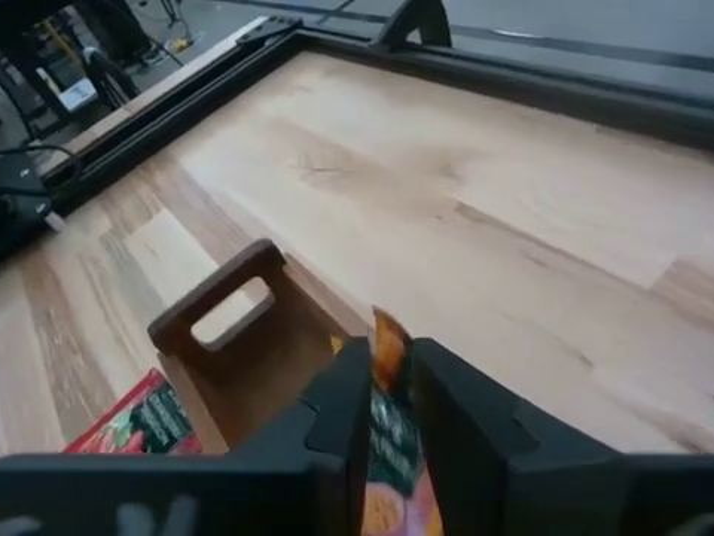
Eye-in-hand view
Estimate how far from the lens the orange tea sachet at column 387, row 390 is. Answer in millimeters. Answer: I'd estimate 150 mm.
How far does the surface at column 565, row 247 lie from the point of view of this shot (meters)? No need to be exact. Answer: That's 0.25 m.
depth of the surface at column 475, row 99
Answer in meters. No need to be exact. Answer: I'd estimate 0.36 m.
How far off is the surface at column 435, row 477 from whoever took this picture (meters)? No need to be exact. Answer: 0.09 m.
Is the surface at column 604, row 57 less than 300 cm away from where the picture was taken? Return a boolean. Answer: True
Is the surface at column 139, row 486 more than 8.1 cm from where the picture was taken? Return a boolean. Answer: False
